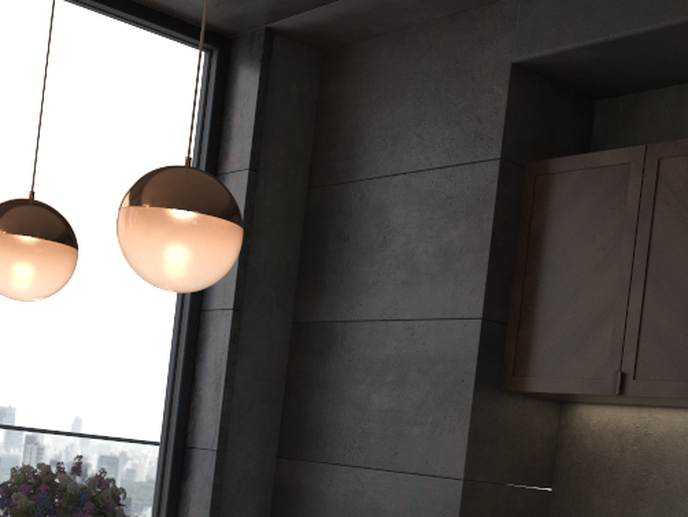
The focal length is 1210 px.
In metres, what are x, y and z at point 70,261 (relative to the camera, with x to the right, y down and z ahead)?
(-0.63, 0.01, 2.90)

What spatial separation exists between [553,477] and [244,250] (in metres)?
1.63

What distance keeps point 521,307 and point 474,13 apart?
3.82 feet

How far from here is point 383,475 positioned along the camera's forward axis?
15.5ft

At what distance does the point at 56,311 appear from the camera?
503cm

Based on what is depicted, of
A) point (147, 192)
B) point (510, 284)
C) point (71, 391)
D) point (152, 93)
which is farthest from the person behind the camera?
point (152, 93)

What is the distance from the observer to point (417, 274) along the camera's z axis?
4.81m

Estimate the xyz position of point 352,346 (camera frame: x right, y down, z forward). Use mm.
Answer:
(36, 362, 5046)

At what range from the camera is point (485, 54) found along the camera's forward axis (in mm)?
4753

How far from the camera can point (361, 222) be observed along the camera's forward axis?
516cm

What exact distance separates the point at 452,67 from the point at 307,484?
180 cm

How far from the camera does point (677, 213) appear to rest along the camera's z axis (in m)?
4.05

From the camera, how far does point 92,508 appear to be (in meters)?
2.47

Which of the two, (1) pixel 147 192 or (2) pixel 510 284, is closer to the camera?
(1) pixel 147 192

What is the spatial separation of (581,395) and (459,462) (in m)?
0.52

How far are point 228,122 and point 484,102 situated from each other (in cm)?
129

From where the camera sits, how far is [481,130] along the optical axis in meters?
4.69

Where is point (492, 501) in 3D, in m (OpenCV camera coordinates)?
(0.56, 0.90, 4.47)

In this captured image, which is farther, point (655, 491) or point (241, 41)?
point (241, 41)

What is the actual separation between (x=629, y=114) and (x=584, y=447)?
129cm

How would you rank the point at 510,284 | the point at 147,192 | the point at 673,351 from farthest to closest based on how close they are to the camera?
the point at 510,284
the point at 673,351
the point at 147,192

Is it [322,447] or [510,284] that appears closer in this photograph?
[510,284]

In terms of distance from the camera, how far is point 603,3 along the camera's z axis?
4324 millimetres
